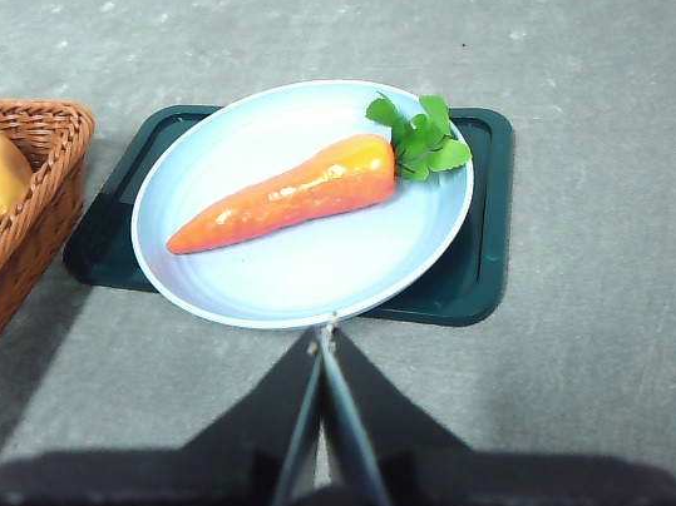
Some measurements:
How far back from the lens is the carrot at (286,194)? Somewhere near 313 millimeters.
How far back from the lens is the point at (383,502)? Somewhere near 73 millimeters.
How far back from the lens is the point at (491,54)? Somewhere near 419 millimeters.
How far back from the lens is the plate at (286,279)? Somewhere near 312 millimeters.
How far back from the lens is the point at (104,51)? Somewhere near 518 millimeters.
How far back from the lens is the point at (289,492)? Somewhere near 84 millimeters.
